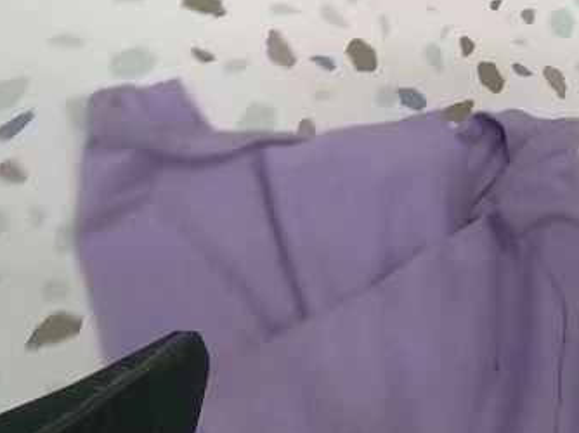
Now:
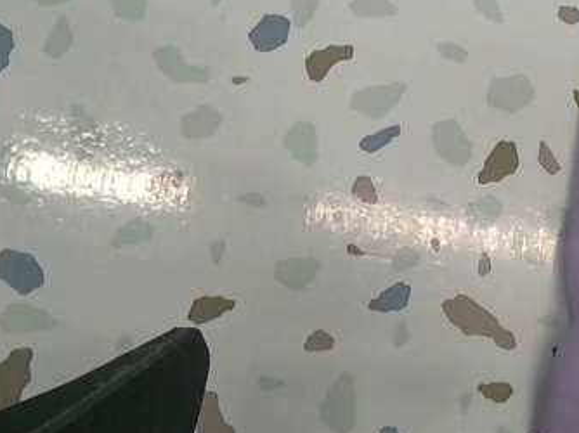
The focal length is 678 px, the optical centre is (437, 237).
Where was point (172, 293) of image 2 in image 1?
out of view
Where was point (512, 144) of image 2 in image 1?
out of view
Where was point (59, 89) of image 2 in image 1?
out of view
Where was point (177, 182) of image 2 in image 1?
out of view
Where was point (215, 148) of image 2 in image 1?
out of view
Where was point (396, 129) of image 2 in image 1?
out of view
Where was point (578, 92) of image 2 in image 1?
out of view
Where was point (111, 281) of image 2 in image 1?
out of view
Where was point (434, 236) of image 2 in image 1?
out of view
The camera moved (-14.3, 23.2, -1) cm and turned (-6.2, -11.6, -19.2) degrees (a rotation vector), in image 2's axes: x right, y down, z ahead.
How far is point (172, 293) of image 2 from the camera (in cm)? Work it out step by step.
Same point in image 1: out of view, so can't triangulate
Estimated depth ≈ 22.3 cm
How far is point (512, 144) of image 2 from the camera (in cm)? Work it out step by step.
Same point in image 1: out of view, so can't triangulate
Estimated depth ≈ 25.7 cm
